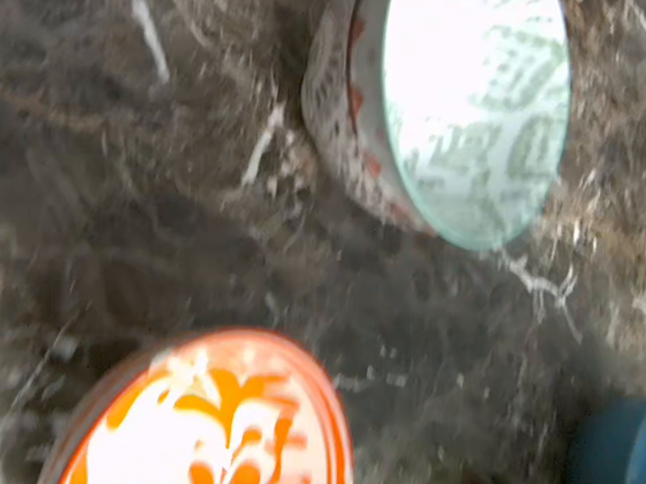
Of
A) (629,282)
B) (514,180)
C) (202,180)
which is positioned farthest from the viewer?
(629,282)

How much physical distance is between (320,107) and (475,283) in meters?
0.190

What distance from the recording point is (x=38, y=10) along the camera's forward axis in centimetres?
16.8

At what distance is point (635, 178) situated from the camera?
1.684ft

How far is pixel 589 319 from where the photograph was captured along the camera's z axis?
470 mm

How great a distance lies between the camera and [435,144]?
0.264m

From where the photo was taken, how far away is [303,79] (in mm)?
233

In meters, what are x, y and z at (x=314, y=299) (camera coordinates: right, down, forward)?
(-0.006, 0.024, 0.270)

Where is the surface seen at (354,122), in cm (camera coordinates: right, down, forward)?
(0.9, -3.9, 19.3)

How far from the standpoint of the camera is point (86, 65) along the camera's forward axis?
182 mm

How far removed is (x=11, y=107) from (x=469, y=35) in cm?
19.7

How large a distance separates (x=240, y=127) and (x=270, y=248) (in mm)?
52

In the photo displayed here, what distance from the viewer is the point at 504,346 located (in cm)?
38.8

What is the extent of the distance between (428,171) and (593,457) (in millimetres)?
270

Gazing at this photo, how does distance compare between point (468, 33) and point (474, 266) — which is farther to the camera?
point (474, 266)

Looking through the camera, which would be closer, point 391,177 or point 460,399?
point 391,177

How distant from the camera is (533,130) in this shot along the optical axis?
0.260 metres

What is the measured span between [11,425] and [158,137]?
109 millimetres

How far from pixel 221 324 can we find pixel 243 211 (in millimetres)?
46

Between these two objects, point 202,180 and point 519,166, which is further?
point 519,166

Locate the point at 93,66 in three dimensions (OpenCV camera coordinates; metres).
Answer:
(-0.083, -0.060, 0.184)

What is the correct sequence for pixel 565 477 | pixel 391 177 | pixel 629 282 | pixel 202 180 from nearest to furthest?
pixel 391 177 → pixel 202 180 → pixel 565 477 → pixel 629 282

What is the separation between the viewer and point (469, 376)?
1.190ft
